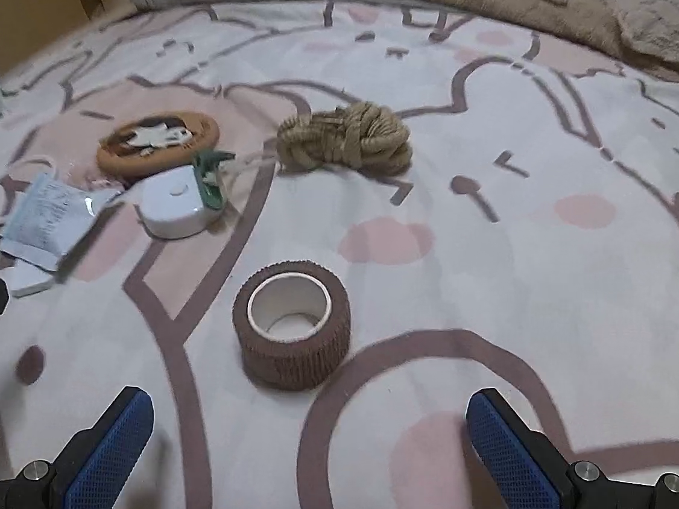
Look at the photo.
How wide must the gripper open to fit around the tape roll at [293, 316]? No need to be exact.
4 cm
